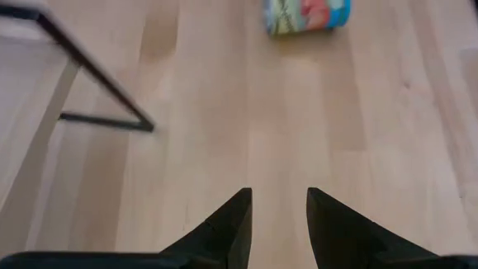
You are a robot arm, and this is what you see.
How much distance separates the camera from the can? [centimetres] Approximately 31.2 cm.
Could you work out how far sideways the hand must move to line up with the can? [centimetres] Roughly 3.5 cm right for the can.
